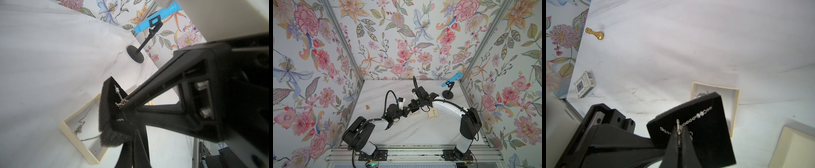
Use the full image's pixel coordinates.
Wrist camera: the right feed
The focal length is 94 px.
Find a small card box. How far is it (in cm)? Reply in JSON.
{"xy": [584, 84], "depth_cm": 35.5}
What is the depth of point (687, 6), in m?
0.243
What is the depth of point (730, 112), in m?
0.197
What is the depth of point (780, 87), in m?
0.172
